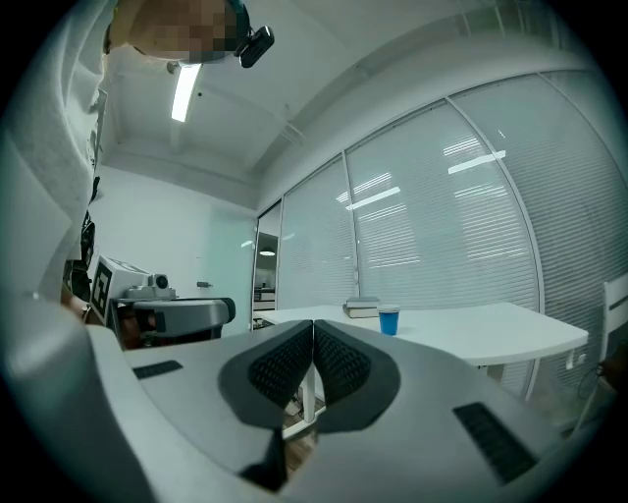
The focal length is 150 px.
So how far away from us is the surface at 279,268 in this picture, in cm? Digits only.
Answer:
182.7
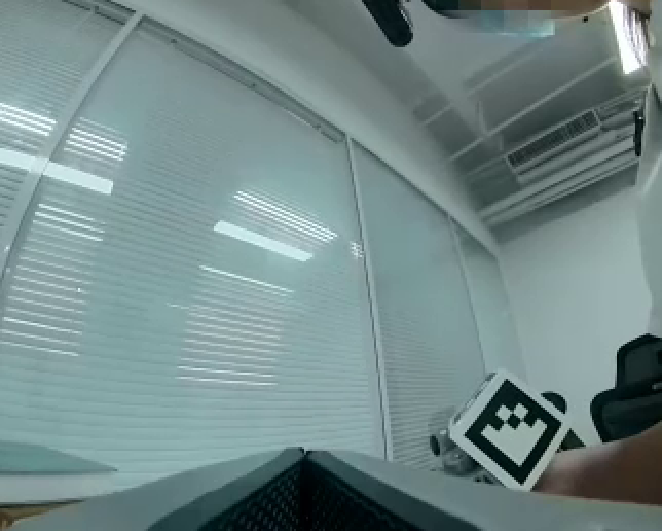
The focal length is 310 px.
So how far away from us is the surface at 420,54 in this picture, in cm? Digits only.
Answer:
219.6
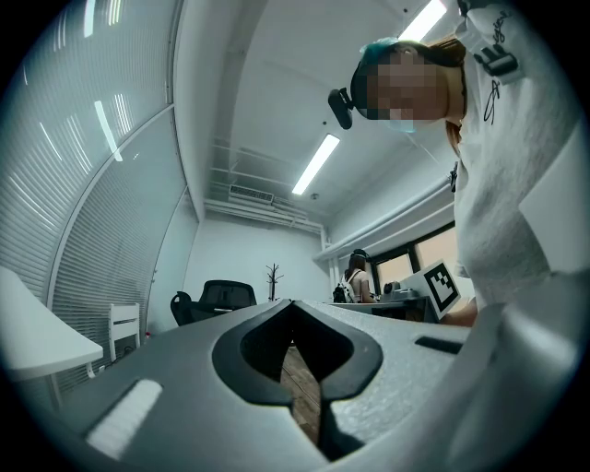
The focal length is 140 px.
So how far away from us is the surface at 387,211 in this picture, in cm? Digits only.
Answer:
222.9
